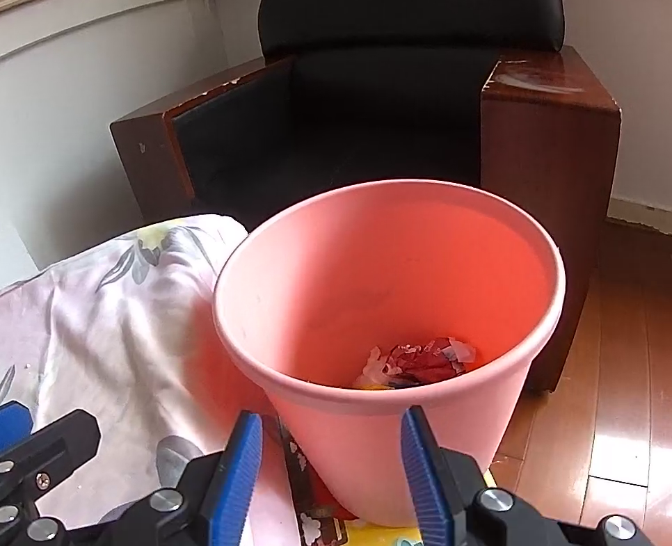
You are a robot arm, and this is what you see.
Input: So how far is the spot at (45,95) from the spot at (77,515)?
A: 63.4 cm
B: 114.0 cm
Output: B
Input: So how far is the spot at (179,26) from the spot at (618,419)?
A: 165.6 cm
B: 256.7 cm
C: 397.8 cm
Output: A
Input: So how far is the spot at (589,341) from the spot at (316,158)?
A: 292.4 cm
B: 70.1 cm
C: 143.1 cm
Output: B
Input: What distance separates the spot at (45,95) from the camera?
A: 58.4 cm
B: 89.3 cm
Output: B
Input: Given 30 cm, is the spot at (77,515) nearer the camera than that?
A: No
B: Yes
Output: B
